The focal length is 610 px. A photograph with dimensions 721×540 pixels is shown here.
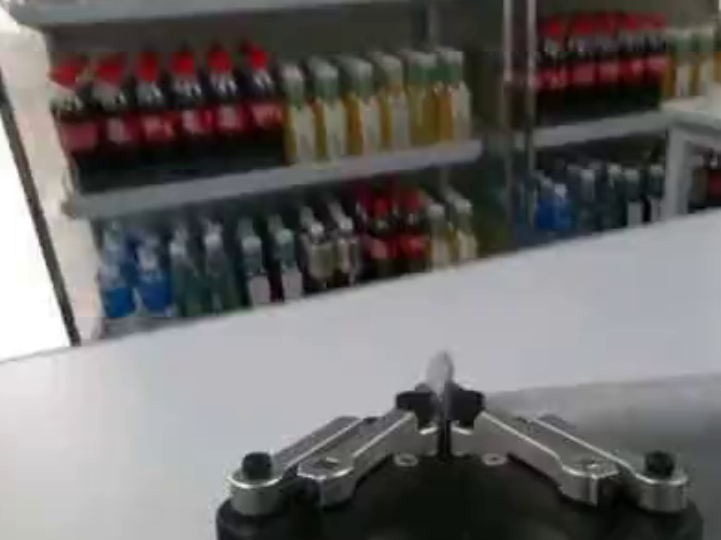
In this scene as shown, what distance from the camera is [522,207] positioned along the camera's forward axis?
137.3cm

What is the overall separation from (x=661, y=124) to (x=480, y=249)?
0.528m

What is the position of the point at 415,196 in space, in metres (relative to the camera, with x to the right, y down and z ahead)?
(0.131, -0.174, 1.421)

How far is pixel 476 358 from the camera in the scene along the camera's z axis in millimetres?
462

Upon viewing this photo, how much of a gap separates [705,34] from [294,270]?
3.899 feet

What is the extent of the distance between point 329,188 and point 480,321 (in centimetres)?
107.2

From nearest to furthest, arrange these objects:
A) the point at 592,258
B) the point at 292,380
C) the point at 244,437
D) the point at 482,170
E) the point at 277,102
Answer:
the point at 244,437 → the point at 292,380 → the point at 592,258 → the point at 277,102 → the point at 482,170

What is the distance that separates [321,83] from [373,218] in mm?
319

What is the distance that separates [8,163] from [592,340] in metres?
1.758

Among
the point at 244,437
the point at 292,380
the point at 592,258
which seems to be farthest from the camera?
the point at 592,258

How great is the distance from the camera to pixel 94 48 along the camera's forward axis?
1416 mm

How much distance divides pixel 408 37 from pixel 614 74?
0.549m

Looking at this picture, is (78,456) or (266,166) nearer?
(78,456)

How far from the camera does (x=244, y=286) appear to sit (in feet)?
4.523

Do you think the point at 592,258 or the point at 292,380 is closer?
the point at 292,380

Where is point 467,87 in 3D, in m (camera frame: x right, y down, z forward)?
(0.243, -0.413, 1.352)

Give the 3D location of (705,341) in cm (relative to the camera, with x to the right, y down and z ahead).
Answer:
(26.4, 5.5, 44.9)

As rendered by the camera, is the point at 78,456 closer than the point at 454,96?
Yes

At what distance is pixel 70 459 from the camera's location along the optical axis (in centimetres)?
40.5

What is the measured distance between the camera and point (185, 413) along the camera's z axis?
439 millimetres

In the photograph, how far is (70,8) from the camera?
111.4 cm

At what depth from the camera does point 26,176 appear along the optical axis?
1.097 m

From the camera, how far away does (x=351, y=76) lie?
1.295 meters
